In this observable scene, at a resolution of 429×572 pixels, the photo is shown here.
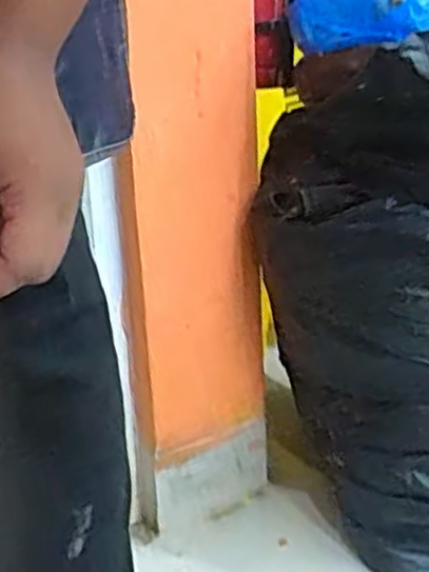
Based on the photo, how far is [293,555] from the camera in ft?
2.877

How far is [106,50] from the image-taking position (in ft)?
1.667

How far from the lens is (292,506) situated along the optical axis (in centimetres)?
96.1

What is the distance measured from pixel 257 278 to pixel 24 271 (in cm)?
52.7

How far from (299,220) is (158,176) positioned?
0.159 metres

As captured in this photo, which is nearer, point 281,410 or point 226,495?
point 226,495

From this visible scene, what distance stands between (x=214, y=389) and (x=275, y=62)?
1.310 feet

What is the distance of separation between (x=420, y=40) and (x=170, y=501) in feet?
1.932

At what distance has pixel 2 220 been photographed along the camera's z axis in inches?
14.40

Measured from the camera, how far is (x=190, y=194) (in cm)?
81.5

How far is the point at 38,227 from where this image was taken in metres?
0.369

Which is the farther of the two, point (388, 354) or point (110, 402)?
point (388, 354)

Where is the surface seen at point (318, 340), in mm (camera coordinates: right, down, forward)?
(116, 60, 857)

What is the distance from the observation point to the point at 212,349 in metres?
0.875

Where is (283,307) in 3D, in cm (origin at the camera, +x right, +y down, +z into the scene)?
(7.8, 2.3, 88.2)

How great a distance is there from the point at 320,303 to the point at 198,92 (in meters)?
0.263

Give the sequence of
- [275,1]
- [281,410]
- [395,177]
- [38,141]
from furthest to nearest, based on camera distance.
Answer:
1. [281,410]
2. [275,1]
3. [395,177]
4. [38,141]

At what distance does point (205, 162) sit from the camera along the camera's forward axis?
2.682 ft

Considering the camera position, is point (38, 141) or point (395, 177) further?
point (395, 177)

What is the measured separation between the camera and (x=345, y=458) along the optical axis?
2.891 ft

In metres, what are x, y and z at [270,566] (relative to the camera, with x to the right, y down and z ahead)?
(0.062, 0.311, 0.873)

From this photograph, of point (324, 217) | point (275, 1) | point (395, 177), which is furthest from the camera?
point (275, 1)

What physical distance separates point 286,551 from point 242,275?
0.315m
